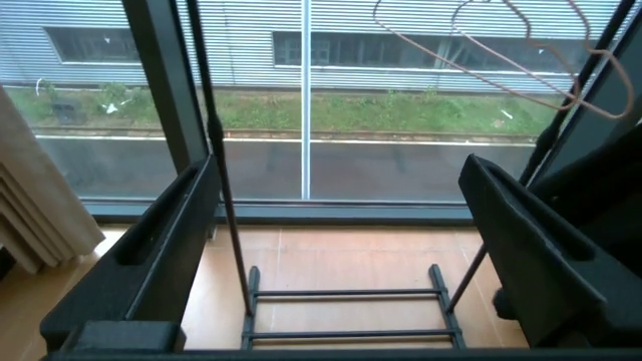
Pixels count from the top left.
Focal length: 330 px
[request] How much distance lies between the surface at (143, 139) and the surface at (19, 247), point to point, in meters?
[reply] ~0.6 metres
[request] Taking depth into account, what's the distance between the surface at (280, 112) and the surface at (225, 64), in meters?
[reply] That's roughly 0.3 metres.
[request] I'd like to know the distance between the surface at (317, 210) and the surface at (33, 294). (Unit: meters)
[reply] About 1.2 metres apart.
[request] Report the depth value at the surface at (33, 294). (Unit: meters)
[reply] Somewhere near 1.2 metres.
[request] Please compare the surface at (317, 210) and the surface at (225, 64) and say which is nearer to the camera.
[reply] The surface at (225, 64), I think.
